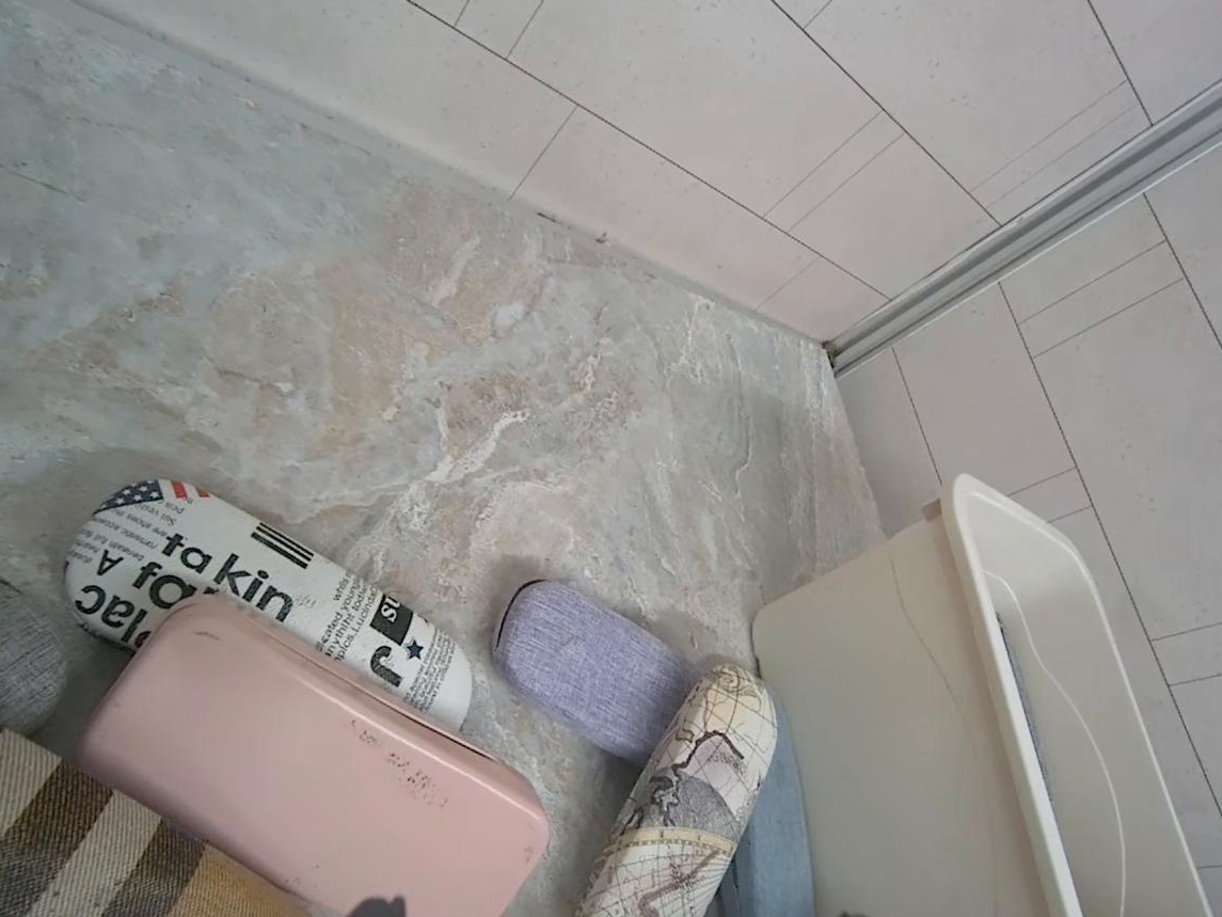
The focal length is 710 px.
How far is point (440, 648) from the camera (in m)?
0.310
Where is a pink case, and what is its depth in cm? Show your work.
Location: (351, 800)
Edges: (127, 667), (513, 894)
Apparent size = √((513 − 127)² + (894 − 667)²) = 448 px
Physical size ≈ 15.9 cm
Depth = focal length × physical size / apparent size = 710 × 15.9 / 448 = 25.2 cm
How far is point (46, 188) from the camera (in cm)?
30.0
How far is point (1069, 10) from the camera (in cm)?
49.4
